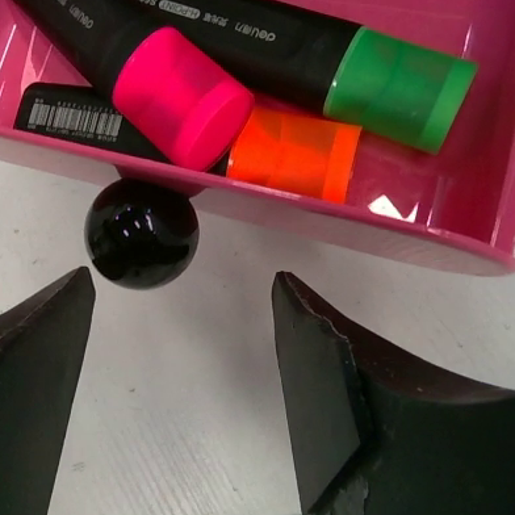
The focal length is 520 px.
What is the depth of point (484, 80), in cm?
14.0
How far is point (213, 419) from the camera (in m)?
0.249
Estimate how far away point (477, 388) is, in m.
0.070
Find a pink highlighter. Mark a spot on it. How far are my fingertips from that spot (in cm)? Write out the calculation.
Where the fingertips would meet: pixel (180, 284), depth ~ 14.9 cm
Pink highlighter: pixel (183, 101), depth ~ 12.4 cm
Ahead = object depth - fingertip depth = 12.4 - 14.9 = -2.5 cm
Right of the fingertips ~ 0.2 cm
Down from the fingertips ~ -4.7 cm
Distance = sqrt(ahead**2 + right**2 + down**2) = sqrt((-2.5)**2 + 0.2**2 + (-4.7)**2) = 5.3 cm
